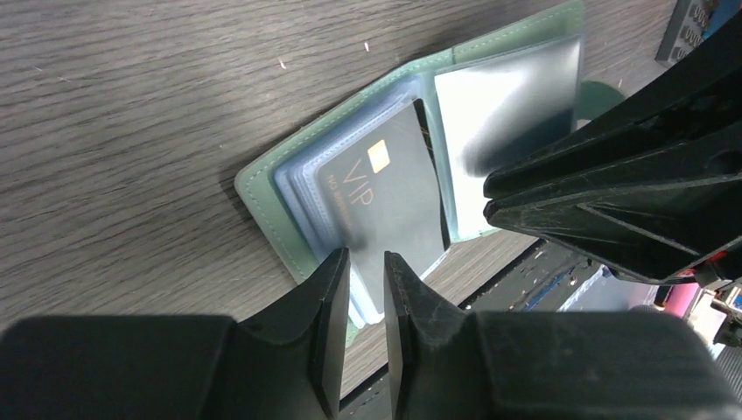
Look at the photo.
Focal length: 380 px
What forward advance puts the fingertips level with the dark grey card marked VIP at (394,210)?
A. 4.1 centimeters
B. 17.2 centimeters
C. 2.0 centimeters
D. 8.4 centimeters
C. 2.0 centimeters

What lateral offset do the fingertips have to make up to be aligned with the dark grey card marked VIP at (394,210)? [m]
right 0.013 meters

